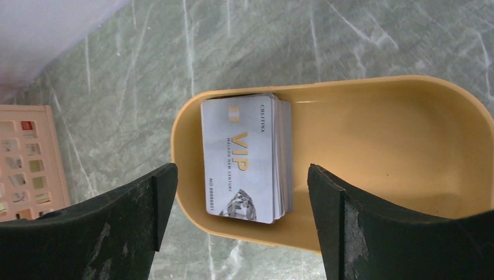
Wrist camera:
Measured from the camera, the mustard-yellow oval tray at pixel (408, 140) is 16.1 cm away.
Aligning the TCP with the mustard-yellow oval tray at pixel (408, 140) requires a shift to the right.
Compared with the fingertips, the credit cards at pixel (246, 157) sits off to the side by 0.2 cm right.
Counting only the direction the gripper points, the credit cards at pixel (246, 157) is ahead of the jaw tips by 2.1 cm.
